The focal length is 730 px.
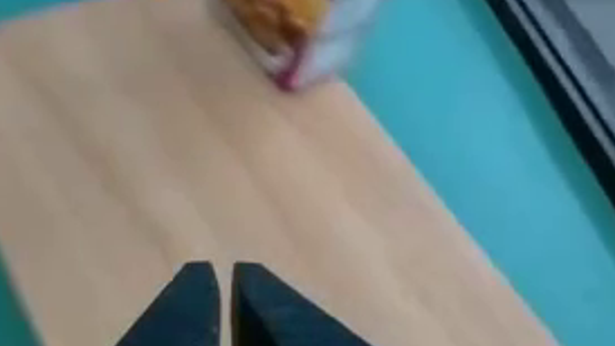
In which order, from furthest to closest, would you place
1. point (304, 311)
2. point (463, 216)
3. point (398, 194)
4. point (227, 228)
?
point (463, 216) > point (398, 194) > point (227, 228) > point (304, 311)

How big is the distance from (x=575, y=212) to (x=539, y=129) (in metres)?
0.058

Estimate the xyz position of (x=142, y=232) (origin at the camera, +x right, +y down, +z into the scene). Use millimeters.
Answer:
(-69, 25, 302)

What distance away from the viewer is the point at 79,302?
276 mm

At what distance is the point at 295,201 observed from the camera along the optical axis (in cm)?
33.4

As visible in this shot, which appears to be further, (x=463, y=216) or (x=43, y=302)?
(x=463, y=216)

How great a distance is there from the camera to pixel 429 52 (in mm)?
477

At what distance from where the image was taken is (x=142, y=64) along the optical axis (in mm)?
357

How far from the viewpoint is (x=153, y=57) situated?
362 mm

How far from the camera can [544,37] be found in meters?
0.507

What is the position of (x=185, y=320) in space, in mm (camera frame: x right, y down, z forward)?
(-14, 17, 84)

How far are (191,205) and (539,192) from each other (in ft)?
0.683

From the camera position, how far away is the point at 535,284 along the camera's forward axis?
1.278 feet

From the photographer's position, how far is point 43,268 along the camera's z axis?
28.0 centimetres

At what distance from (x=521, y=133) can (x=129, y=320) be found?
0.891 feet

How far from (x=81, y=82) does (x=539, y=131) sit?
269 mm

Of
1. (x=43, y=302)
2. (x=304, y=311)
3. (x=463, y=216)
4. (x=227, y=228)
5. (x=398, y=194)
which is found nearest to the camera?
(x=304, y=311)

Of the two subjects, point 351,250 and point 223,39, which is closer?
point 351,250

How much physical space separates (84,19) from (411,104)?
19.4cm

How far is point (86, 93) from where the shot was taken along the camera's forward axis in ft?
1.105

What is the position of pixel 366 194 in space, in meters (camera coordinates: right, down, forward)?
(0.025, 0.010, 0.348)

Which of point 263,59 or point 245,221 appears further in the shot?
point 263,59

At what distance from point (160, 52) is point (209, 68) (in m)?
0.026
